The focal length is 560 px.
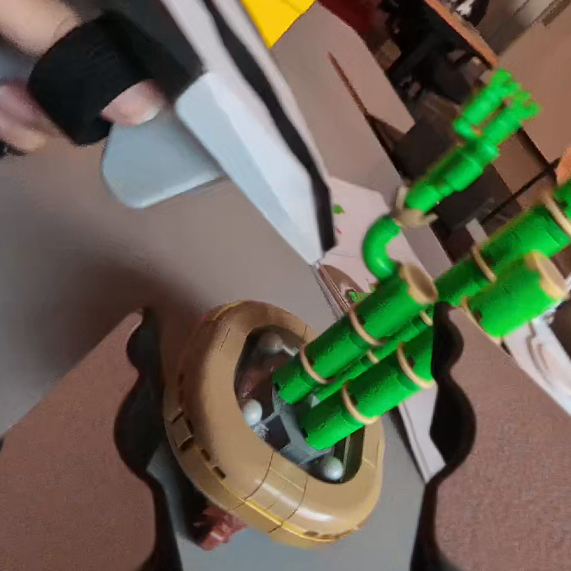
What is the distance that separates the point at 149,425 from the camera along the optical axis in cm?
10.3

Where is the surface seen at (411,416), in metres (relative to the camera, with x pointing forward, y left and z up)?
(0.355, -0.081, -0.087)

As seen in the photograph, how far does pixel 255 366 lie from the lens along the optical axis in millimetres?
223

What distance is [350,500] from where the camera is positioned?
19.7cm

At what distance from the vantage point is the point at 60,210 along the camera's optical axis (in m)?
0.275

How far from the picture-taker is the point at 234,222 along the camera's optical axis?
36.8 centimetres

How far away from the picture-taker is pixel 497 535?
7.0 centimetres

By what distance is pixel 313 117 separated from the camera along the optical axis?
1.930 ft

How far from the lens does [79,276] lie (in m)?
0.255

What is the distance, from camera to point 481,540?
2.73 inches
